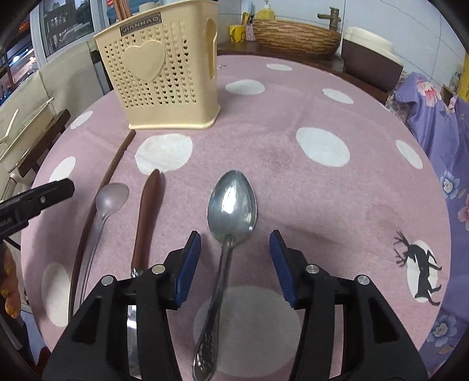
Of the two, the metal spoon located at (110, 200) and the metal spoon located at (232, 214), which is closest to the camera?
metal spoon located at (232, 214)

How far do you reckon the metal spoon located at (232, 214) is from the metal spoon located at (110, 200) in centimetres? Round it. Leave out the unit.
13

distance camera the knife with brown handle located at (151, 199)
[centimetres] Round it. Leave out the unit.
14

